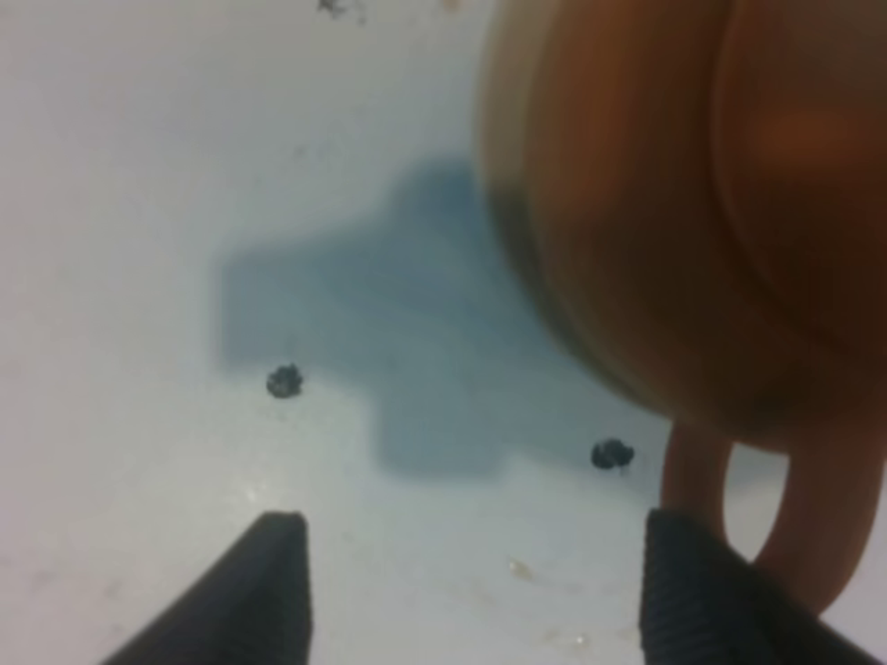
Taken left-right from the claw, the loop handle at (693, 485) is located 4.4 cm right.
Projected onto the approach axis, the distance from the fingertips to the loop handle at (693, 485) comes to 3.4 cm.
